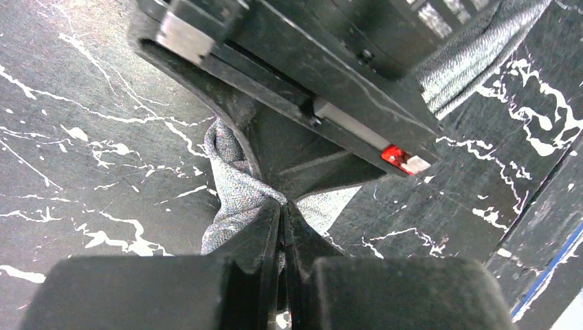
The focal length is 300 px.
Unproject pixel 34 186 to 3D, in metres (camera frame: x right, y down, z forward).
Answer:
(-0.135, 0.010, 0.158)

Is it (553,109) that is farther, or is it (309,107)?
(553,109)

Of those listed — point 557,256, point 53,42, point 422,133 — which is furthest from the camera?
point 557,256

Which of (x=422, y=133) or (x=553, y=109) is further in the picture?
(x=553, y=109)

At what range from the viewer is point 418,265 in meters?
0.033

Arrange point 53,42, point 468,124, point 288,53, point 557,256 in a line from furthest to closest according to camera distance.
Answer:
point 557,256
point 468,124
point 53,42
point 288,53

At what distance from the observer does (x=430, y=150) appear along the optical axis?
0.303ft

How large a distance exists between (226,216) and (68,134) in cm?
9.4

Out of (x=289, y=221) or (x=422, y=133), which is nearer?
(x=422, y=133)

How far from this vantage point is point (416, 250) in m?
0.227

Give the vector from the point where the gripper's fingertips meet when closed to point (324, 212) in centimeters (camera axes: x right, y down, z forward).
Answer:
(2.5, 0.9, 2.8)

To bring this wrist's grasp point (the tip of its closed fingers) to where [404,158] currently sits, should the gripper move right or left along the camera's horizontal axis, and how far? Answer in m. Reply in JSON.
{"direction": "right", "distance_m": 0.041}

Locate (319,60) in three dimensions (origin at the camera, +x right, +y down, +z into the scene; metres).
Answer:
(0.007, -0.024, 0.066)

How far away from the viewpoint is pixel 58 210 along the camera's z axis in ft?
0.537

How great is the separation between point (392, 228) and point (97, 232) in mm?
192

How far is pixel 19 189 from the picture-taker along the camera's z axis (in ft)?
0.514

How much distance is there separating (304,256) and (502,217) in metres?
0.232

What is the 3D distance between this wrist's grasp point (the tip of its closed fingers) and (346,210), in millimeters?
69

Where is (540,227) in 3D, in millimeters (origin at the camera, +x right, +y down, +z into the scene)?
(215, 50, 249)

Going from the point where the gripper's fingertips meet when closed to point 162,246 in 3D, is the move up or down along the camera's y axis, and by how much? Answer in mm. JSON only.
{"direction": "down", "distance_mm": 31}

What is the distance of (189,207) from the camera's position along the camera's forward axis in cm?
17.9

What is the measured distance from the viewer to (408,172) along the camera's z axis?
0.102 metres

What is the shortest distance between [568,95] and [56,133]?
1.090 feet

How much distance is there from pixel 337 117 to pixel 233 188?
0.077m

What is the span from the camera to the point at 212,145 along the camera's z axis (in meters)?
0.151

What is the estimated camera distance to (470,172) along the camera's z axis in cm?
21.6

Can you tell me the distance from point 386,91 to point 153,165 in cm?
13.7
